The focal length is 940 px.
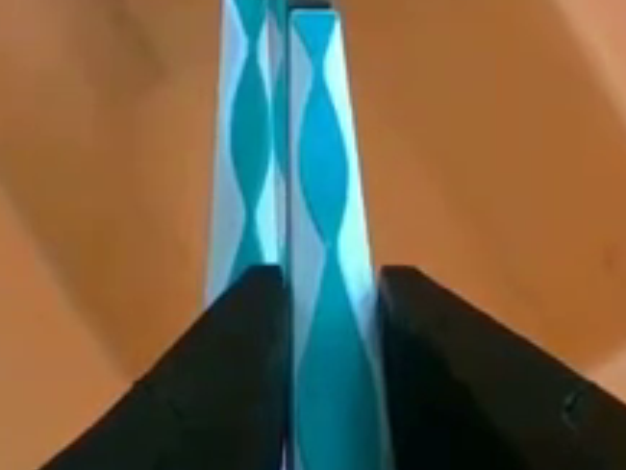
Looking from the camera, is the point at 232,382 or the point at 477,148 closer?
the point at 232,382

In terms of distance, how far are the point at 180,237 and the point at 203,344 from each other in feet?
0.31

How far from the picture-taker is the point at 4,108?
0.17 m

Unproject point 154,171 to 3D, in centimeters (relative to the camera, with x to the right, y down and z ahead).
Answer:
(-3.0, -1.2, 17.4)

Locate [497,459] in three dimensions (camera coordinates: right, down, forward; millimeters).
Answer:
(14, 17, 74)

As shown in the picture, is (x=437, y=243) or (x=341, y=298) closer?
(x=341, y=298)

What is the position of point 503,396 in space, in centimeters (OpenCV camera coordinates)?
(1.5, 1.3, 7.7)

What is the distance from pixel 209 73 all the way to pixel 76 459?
118mm

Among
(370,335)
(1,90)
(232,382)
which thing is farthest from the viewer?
(1,90)

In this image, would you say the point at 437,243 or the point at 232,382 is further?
the point at 437,243

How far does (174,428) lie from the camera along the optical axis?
6.8cm

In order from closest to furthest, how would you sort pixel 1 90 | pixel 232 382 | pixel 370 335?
1. pixel 232 382
2. pixel 370 335
3. pixel 1 90

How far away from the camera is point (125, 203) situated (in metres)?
0.17

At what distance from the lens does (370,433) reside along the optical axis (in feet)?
0.31

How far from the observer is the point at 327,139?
4.21 inches

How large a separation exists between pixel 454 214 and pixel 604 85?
3.8 centimetres

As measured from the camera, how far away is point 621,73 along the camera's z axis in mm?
181

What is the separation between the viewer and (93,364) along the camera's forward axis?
0.18 m

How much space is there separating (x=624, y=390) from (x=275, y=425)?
0.13 m

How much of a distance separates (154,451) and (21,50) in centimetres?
12.2

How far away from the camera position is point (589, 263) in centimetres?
18.6

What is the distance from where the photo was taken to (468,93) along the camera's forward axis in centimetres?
17.9

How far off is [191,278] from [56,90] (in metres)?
0.04
